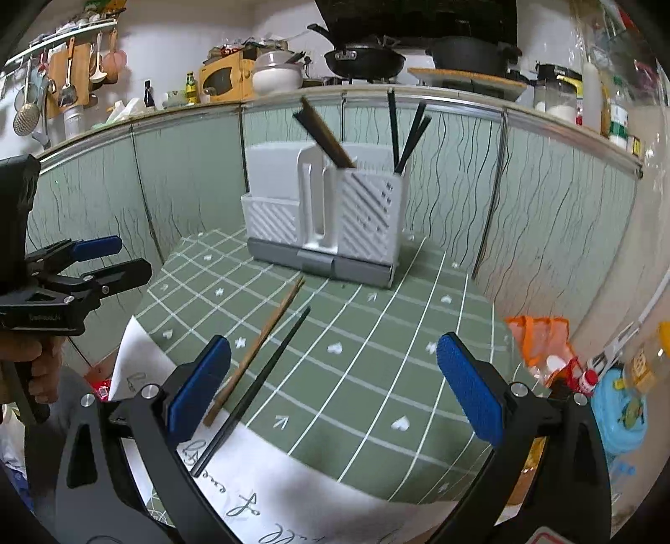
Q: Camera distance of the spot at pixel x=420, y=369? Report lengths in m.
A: Somewhere near 0.244 metres.
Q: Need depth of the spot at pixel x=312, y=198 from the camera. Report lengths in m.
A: It's 0.330 metres away.
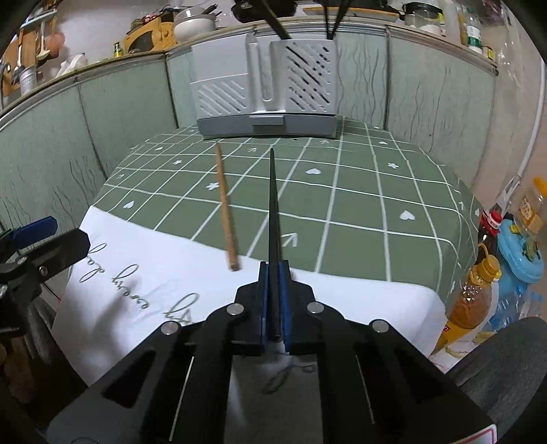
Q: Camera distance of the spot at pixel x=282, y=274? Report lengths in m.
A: Somewhere near 0.107 metres.
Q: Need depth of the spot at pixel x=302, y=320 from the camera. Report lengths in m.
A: It's 0.075 metres away.
